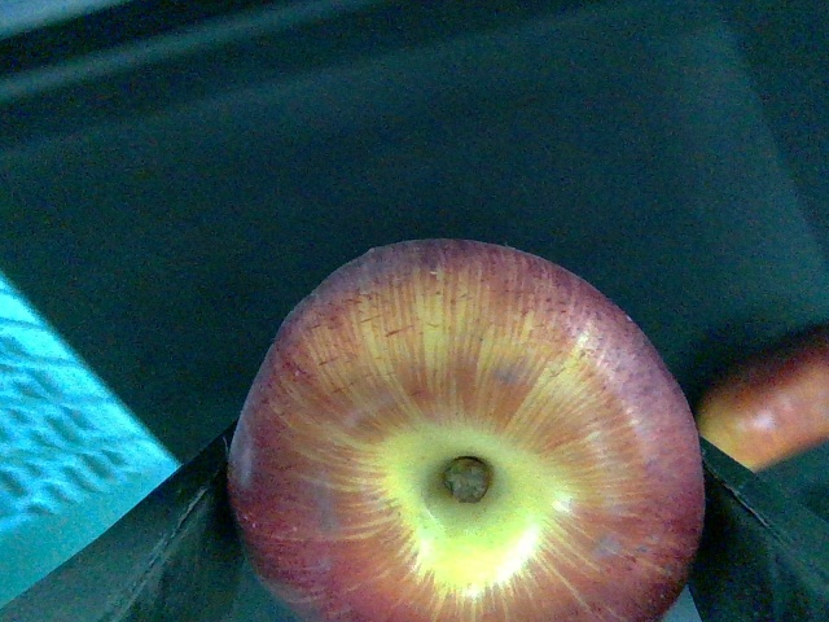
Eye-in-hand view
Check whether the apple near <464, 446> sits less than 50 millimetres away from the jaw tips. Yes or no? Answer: yes
